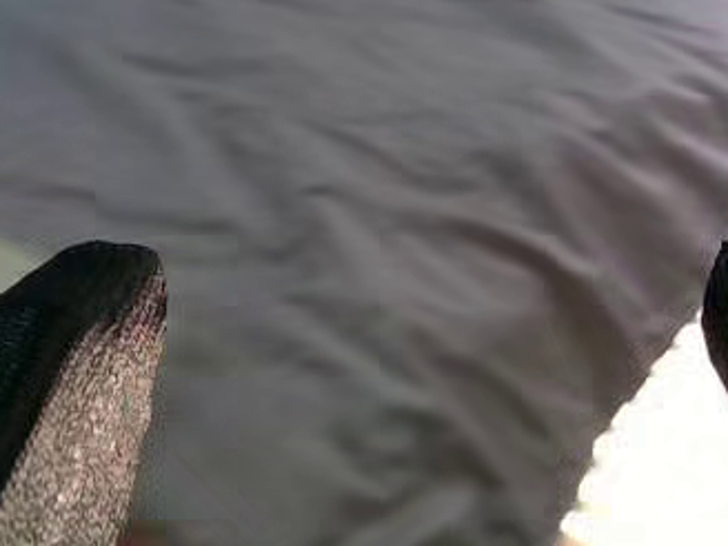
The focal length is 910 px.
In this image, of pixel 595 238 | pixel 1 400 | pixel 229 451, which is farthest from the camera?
pixel 595 238

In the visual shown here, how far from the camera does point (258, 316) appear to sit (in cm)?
47.4

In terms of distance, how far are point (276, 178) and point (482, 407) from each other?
0.594 ft

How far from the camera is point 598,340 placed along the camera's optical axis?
54.1 centimetres

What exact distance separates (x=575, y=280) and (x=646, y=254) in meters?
0.071

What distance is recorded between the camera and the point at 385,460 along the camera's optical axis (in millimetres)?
442

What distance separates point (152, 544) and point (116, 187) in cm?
23.1

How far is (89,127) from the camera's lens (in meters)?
0.590

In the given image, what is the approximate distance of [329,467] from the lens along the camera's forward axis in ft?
1.417

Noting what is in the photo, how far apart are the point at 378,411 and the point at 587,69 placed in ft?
0.972

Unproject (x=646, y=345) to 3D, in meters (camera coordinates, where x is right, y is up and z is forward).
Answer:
(0.177, -0.045, 0.564)

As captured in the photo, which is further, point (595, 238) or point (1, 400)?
point (595, 238)

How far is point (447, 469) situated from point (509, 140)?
0.680ft

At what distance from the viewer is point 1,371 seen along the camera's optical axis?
0.231 ft

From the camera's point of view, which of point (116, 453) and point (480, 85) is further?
point (480, 85)

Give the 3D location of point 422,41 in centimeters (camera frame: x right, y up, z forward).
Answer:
(4.2, 16.7, 63.5)

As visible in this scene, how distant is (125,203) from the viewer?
1.757ft

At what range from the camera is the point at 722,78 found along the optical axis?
62.6 cm

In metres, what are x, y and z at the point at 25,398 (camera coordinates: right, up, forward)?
(-0.025, -0.009, 0.068)

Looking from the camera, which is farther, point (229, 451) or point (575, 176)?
point (575, 176)

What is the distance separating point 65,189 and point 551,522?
346 millimetres

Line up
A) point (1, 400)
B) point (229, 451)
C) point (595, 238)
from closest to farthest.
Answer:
point (1, 400) < point (229, 451) < point (595, 238)

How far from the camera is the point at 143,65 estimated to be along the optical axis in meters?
0.639
